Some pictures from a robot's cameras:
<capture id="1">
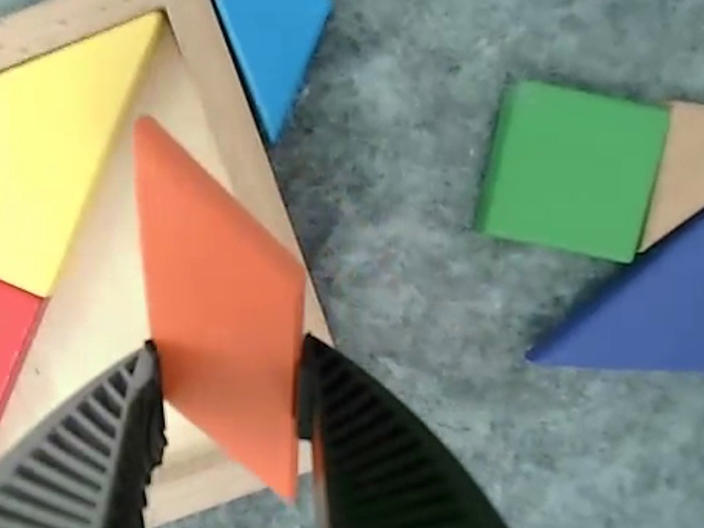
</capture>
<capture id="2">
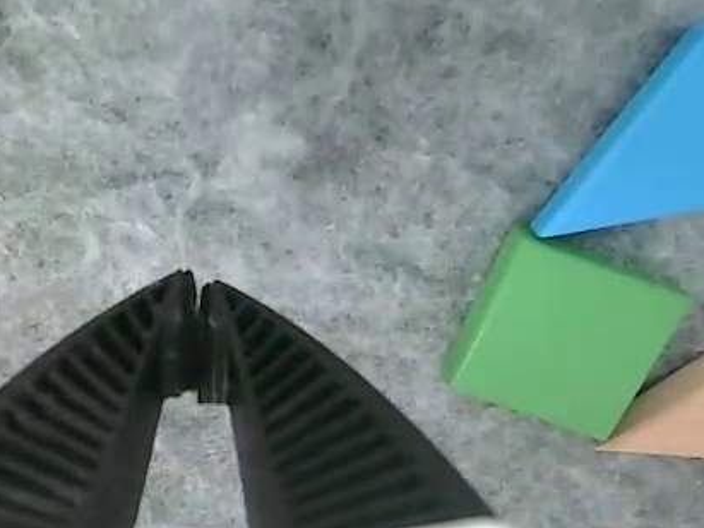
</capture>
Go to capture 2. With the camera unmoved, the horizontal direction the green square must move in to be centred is left.
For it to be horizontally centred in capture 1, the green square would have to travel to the left.
